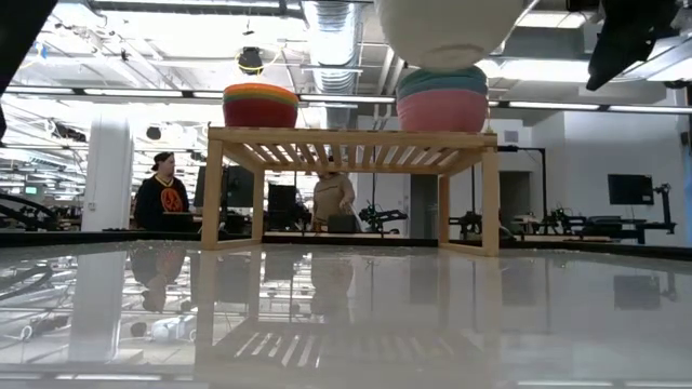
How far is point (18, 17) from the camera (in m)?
0.35
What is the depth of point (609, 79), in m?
0.42
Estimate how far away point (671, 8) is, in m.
0.38
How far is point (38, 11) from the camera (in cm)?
36.0
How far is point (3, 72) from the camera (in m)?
0.37
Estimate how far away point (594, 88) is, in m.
0.42
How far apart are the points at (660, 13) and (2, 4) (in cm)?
63.3
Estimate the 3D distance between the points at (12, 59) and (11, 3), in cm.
5.7
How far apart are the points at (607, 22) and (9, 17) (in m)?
0.60
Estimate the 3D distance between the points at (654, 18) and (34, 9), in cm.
61.9
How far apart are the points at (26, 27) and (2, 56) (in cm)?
3.8
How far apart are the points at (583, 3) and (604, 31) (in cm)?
8.9
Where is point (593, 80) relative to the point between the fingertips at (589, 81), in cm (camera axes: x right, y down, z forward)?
1.7, -0.7, 1.9
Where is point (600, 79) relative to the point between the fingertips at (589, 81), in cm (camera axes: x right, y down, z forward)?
2.4, -0.7, 1.5
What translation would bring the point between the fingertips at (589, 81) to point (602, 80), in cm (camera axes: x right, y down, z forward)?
2.5, -0.6, 1.4
